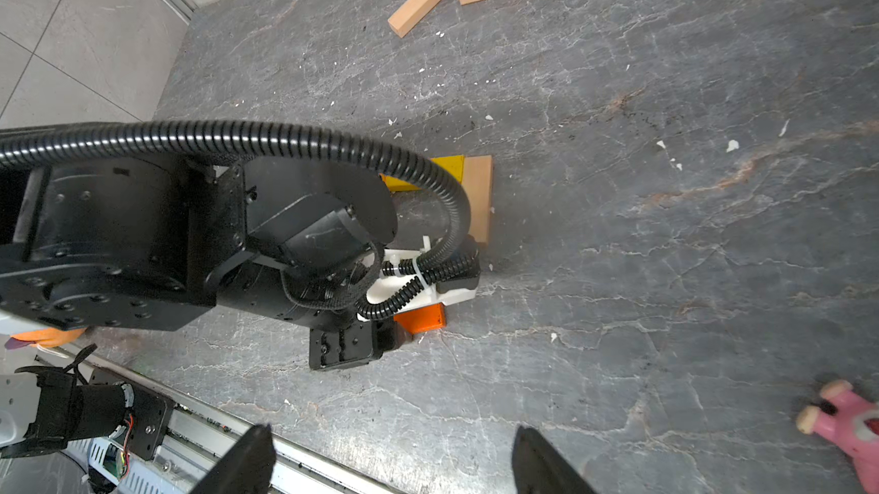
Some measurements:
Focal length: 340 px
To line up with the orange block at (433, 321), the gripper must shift right.
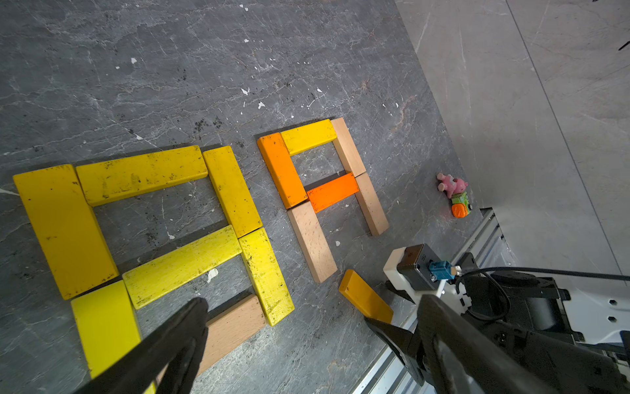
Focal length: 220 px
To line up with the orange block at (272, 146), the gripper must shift left.
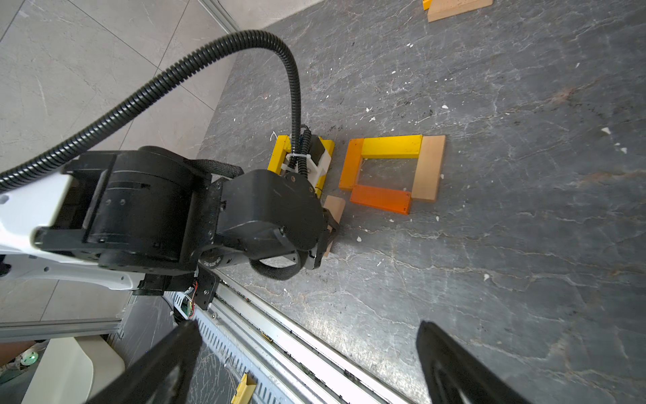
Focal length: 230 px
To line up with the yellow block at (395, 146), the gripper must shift right.
